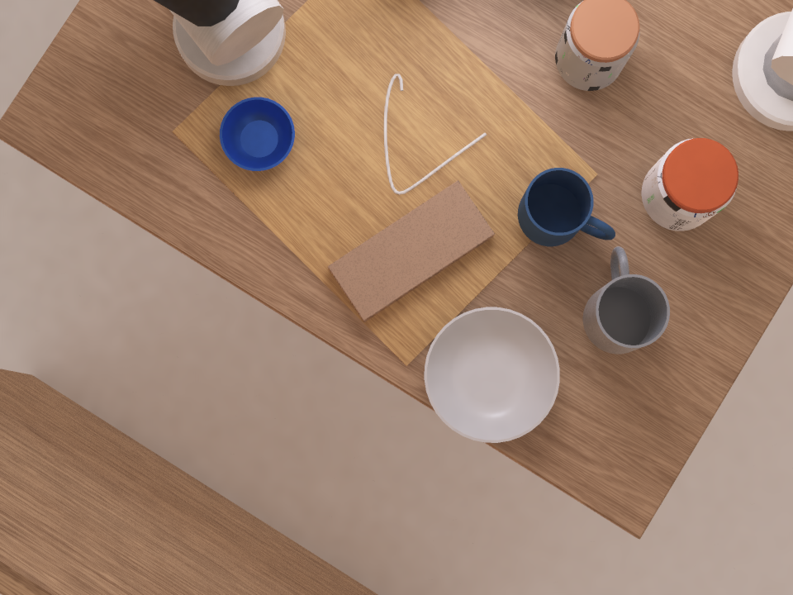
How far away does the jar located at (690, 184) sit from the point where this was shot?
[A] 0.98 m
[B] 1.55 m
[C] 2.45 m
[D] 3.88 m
[B] 1.55 m

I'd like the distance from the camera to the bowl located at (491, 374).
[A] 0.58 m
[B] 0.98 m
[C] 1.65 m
[C] 1.65 m

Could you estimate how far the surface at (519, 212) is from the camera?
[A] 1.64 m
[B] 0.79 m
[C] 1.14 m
[A] 1.64 m

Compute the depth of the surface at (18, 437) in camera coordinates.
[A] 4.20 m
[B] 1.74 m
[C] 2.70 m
[B] 1.74 m

